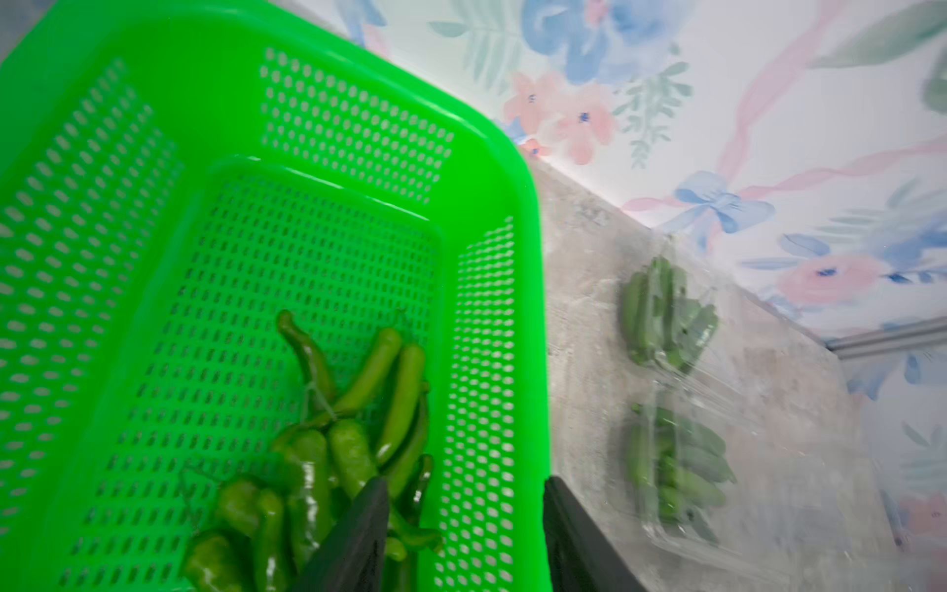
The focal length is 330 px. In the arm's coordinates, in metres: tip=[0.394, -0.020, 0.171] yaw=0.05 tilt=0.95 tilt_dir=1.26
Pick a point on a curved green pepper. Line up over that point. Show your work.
Curved green pepper: pixel (271, 562)
Where the gripper would land: (375, 470)
Error right in the picture: about -0.049 m
Error up in the picture: about -0.037 m
Picture right, in the arm's axes = (cos(yaw), sin(yaw)) = (cos(0.05), sin(0.05)) = (0.999, 0.050)
Picture up, in the arm's axes = (-sin(yaw), cos(yaw)) = (-0.050, 0.999)
Move = error right * picture right + error up * picture up = -0.049 * (0.999, 0.050) + (-0.037) * (-0.050, 0.999) = (-0.047, -0.039) m
Target = tip + move = (0.394, -0.020) + (-0.047, -0.039) = (0.347, -0.059) m
Distance to move = sqrt((-0.047)^2 + (-0.039)^2) = 0.061 m
Lined up to begin with (within 0.02 m)? 0.061 >= 0.02, so no
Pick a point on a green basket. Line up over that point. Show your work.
Green basket: pixel (235, 173)
Where the gripper would land: (375, 470)
Error right in the picture: about -0.116 m
Error up in the picture: about 0.185 m
Picture right, in the arm's axes = (cos(yaw), sin(yaw)) = (cos(0.05), sin(0.05)) = (0.999, 0.050)
Picture up, in the arm's axes = (-sin(yaw), cos(yaw)) = (-0.050, 0.999)
Move = error right * picture right + error up * picture up = -0.116 * (0.999, 0.050) + 0.185 * (-0.050, 0.999) = (-0.125, 0.179) m
Target = tip + move = (0.394, -0.020) + (-0.125, 0.179) = (0.269, 0.159) m
Distance to move = sqrt((-0.125)^2 + 0.179^2) = 0.218 m
Lined up to begin with (within 0.02 m)? 0.218 >= 0.02, so no
